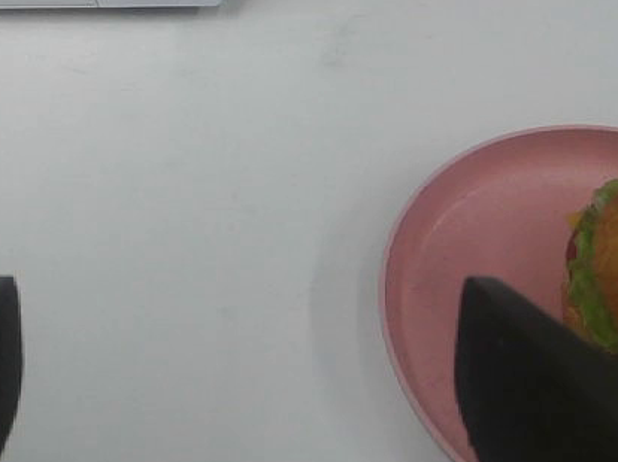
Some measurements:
Input: Would the part of the pink plate at (464, 237) be in the half of this photo touching the neighbouring image if the neighbour went on the left?
Output: No.
Input: If the hand sits mid-frame, which side of it, right or left, has more room to spare because of the pink plate at (464, 237)?
Output: Left.
